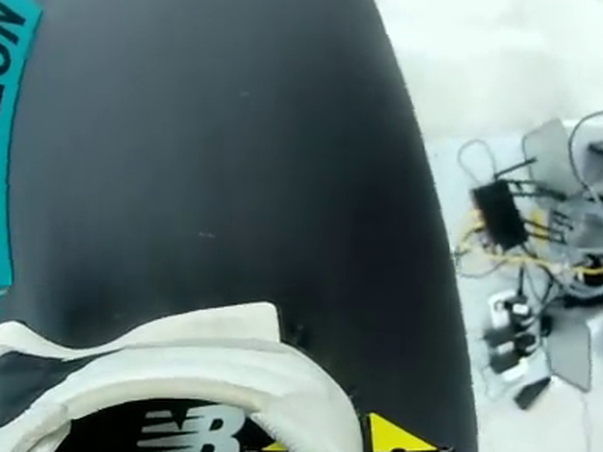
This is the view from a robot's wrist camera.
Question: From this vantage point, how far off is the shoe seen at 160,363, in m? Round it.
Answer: 0.08 m

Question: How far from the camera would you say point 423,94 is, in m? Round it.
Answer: 0.95 m

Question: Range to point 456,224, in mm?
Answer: 840 mm

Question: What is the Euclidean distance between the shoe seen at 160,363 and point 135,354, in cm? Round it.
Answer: 1 cm

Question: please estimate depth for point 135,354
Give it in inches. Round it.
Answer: 3 in

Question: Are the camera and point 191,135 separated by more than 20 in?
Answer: nope

